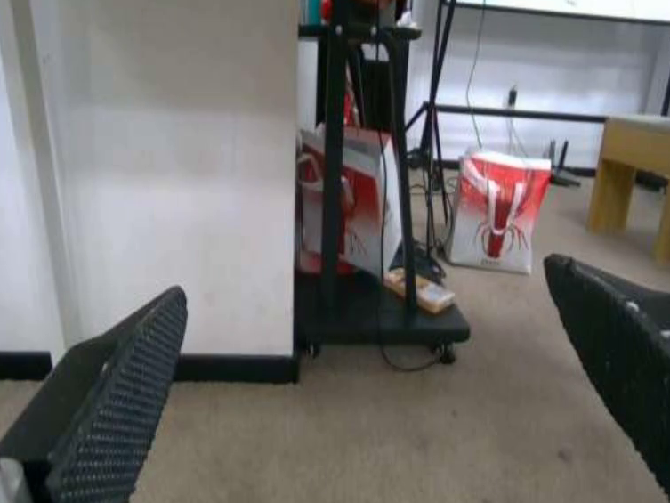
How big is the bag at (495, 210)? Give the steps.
Actual size ≈ 27.1 cm
Endpoints: (454, 203), (536, 217)
Apparent size = √((536 − 454)² + (217 − 203)²) = 83 px
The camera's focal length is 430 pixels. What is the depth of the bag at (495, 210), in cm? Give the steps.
Distance from the camera = focal length × actual size ÷ apparent size = 430 × 27.1 ÷ 83 = 140.4 cm
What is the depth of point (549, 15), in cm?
255.0
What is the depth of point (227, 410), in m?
0.854
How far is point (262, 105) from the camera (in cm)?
79.2
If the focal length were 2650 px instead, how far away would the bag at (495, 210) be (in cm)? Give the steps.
Distance from the camera = focal length × actual size ÷ apparent size = 2650 × 27.1 ÷ 83 = 865.2 cm
